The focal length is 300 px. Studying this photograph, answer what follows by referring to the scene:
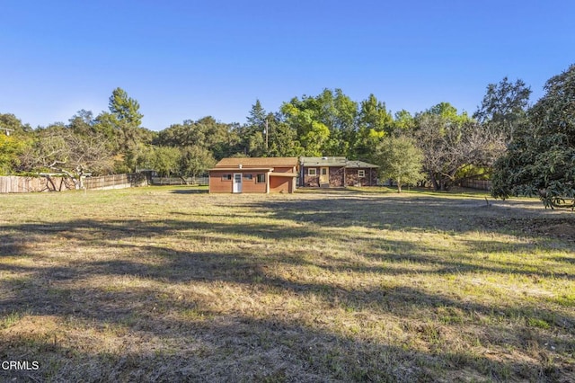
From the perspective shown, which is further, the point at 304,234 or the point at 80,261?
the point at 304,234

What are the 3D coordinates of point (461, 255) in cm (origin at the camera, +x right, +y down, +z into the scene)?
(349, 129, 611)

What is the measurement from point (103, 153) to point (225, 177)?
17633mm

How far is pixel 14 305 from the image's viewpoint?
3637mm

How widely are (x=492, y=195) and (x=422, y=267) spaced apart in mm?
6470

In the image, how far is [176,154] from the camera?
42.5 m

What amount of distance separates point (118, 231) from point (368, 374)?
8.18 meters

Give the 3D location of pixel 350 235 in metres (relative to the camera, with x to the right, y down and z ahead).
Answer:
(1.70, 1.17, 8.18)

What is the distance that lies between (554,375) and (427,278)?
232 centimetres

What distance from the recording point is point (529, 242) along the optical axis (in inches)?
287

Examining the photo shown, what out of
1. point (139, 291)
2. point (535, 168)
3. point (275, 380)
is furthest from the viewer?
point (535, 168)

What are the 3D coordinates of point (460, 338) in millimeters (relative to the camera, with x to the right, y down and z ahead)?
(1694, 1439, 2980)

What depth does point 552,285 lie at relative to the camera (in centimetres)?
445

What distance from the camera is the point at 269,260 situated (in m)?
5.74

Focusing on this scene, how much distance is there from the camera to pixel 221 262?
18.2 feet

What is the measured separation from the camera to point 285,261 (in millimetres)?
5680

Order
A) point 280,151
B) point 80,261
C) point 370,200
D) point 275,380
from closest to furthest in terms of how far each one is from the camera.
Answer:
1. point 275,380
2. point 80,261
3. point 370,200
4. point 280,151

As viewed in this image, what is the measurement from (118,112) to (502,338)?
65794mm

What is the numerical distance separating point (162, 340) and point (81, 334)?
0.83 meters

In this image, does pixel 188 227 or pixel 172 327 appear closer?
pixel 172 327

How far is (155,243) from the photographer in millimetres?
7148

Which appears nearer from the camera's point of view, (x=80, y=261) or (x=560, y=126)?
(x=80, y=261)

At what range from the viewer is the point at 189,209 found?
1392 cm
